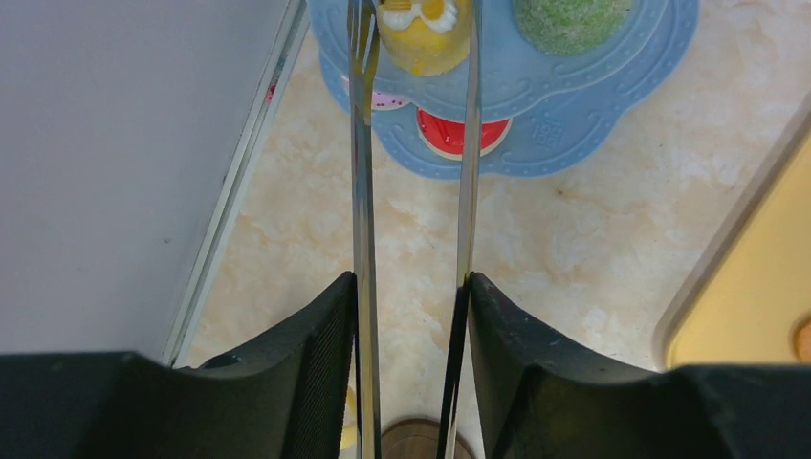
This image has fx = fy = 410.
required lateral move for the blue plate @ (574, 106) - Right.
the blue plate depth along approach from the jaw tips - 0.169 m.
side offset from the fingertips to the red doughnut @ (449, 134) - 0.025 m to the right.
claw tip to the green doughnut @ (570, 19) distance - 0.134 m.
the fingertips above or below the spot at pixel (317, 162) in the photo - Below.
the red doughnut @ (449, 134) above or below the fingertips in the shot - Above.
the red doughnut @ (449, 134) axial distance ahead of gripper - 0.147 m.
